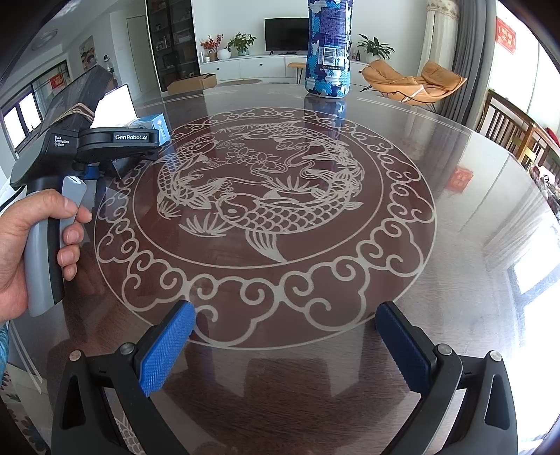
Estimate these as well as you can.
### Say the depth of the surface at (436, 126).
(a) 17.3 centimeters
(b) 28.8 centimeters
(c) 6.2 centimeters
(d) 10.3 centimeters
(b) 28.8 centimeters

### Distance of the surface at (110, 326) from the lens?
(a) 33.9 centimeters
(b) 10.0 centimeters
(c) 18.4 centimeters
(b) 10.0 centimeters

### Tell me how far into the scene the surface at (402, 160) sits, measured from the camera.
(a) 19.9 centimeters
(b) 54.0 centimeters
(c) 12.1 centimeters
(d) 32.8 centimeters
(a) 19.9 centimeters

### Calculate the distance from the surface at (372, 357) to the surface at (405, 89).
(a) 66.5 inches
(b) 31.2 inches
(a) 66.5 inches

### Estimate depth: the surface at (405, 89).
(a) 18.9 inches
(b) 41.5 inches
(b) 41.5 inches

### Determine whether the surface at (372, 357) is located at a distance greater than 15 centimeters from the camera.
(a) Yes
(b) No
(b) No

